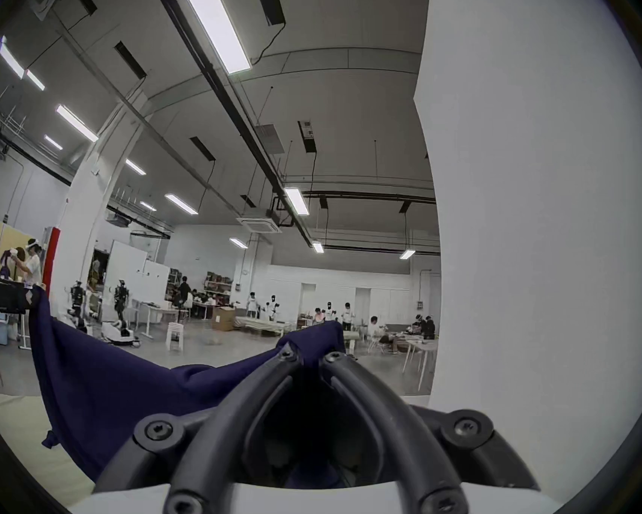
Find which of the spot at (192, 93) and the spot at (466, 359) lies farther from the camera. the spot at (192, 93)
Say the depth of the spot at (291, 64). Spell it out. two hundred seventy-nine centimetres
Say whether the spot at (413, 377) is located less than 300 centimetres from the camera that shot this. no
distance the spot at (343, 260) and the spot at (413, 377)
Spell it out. five hundred twenty-seven centimetres
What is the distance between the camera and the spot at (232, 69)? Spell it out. one hundred fifty-three centimetres
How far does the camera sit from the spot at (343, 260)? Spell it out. eight hundred thirty-three centimetres
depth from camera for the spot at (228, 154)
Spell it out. five hundred fifty-four centimetres
